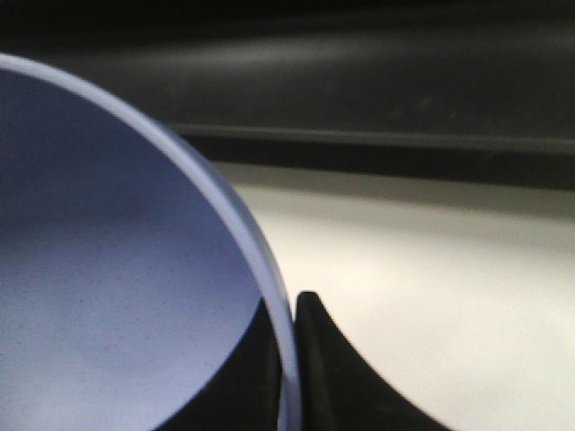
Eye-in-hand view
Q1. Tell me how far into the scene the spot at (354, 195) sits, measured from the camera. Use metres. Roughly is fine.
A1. Approx. 0.35 meters.

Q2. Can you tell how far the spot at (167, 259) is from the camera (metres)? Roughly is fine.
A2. Approx. 0.14 meters.

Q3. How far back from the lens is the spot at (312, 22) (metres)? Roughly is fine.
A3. Approx. 0.32 meters.

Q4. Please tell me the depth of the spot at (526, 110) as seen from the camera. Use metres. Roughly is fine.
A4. Approx. 0.25 meters.

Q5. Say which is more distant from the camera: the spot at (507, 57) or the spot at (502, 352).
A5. The spot at (502, 352).

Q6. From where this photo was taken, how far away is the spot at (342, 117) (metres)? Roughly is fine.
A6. Approx. 0.28 meters.

